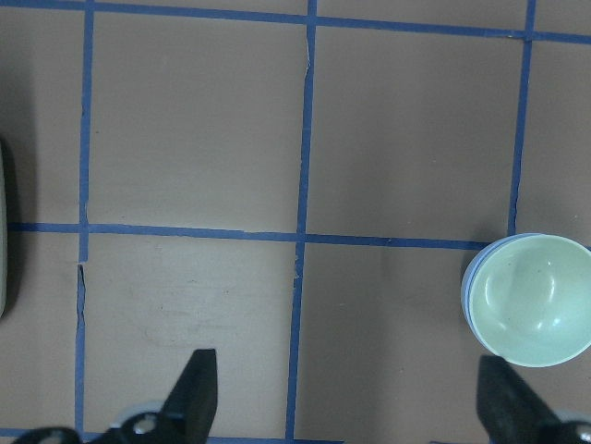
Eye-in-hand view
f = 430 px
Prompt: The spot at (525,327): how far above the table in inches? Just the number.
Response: 0.8

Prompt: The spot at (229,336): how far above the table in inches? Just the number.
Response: 0.0

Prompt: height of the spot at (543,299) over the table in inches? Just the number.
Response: 0.7

